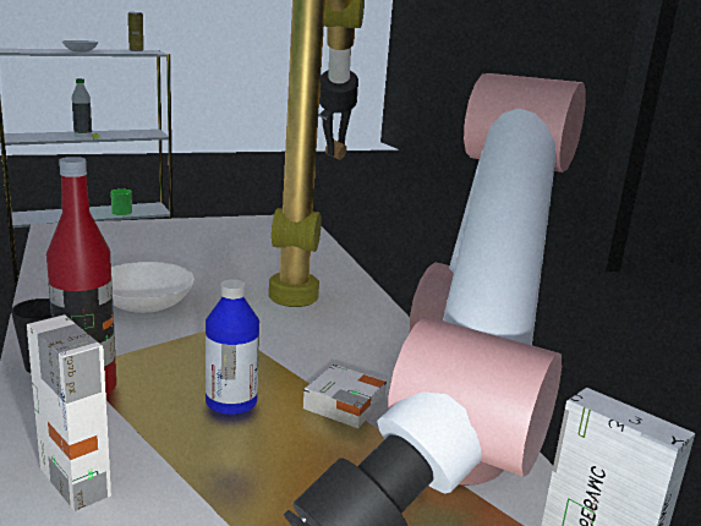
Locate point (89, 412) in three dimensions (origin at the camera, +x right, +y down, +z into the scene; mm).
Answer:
(-252, 145, 682)

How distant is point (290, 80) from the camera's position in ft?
3.66

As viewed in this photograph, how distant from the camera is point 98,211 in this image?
271.0 centimetres

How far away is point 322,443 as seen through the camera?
0.85 m

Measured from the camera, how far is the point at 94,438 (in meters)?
0.69

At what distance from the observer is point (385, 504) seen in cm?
48.7

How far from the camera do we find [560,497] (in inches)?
26.67

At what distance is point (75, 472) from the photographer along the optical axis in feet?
2.27

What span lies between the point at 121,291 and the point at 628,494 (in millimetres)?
850

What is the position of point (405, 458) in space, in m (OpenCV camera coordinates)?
(0.038, 0.137, 0.514)

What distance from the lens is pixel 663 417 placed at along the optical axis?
2.21 meters

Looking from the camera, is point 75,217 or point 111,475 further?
point 75,217

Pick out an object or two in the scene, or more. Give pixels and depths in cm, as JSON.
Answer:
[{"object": "box", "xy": [344, 395], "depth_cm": 90.0}, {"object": "bowl", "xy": [149, 285], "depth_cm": 122.6}, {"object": "bottle", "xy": [82, 267], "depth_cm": 83.4}]

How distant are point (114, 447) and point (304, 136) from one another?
0.56 metres

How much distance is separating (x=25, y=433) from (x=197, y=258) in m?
0.62

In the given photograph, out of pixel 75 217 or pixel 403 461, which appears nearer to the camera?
pixel 403 461

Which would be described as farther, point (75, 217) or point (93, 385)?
point (75, 217)

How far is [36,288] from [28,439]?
18.20 inches
